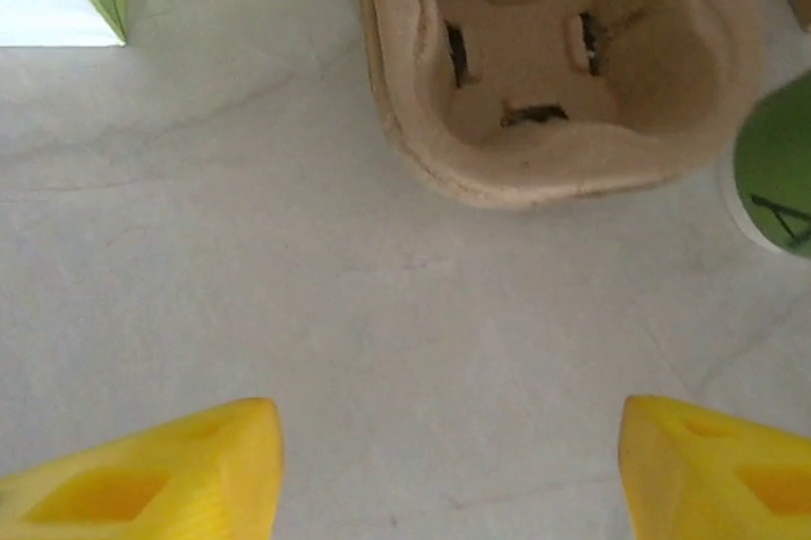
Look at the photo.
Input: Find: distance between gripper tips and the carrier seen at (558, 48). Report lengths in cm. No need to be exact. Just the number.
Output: 15
